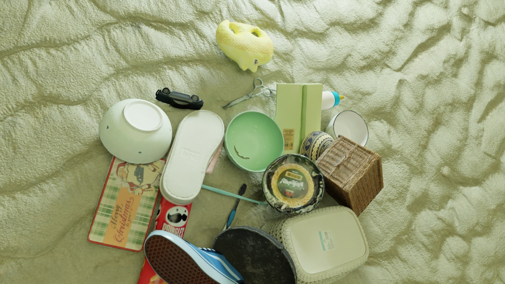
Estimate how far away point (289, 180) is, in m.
0.788
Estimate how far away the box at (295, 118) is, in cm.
93.6
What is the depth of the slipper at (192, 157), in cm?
81.0
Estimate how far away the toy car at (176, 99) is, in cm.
85.7
